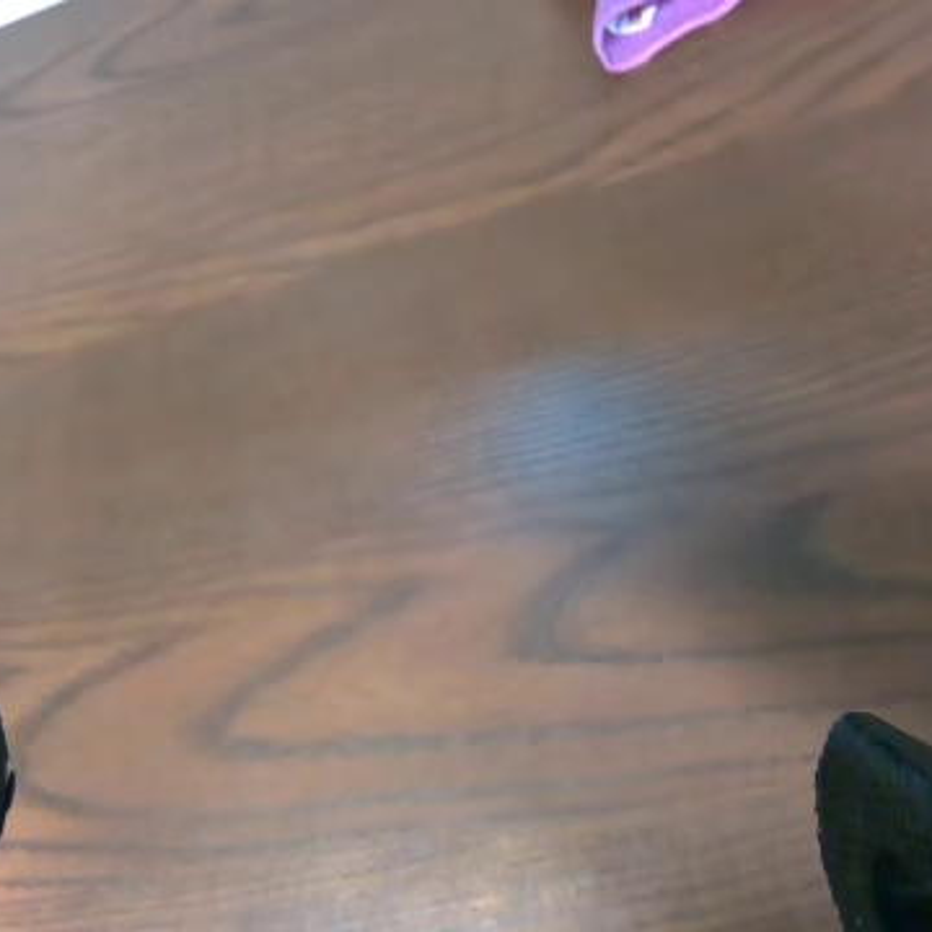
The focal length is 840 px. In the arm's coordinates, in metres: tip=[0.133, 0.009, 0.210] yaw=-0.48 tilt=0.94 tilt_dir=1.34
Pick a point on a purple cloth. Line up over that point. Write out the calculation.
Purple cloth: pixel (625, 47)
Spot straight below the gripper: (617, 853)
Gap right in the image: about 0.044 m
Gap up in the image: about 0.376 m
Image right, in the arm's axes = (cos(yaw), sin(yaw)) = (cos(-0.48), sin(-0.48)) = (0.887, -0.462)
Image up, in the arm's axes = (-sin(yaw), cos(yaw)) = (0.462, 0.887)
Move = gap right * image right + gap up * image up = 0.044 * (0.887, -0.462) + 0.376 * (0.462, 0.887) = (0.213, 0.313) m
Goal = tip + move = (0.133, 0.009) + (0.213, 0.313) = (0.346, 0.322) m
Distance to move = sqrt(0.213^2 + 0.313^2) = 0.379 m
Already lined up (within 0.02 m)? 0.379 >= 0.02, so no
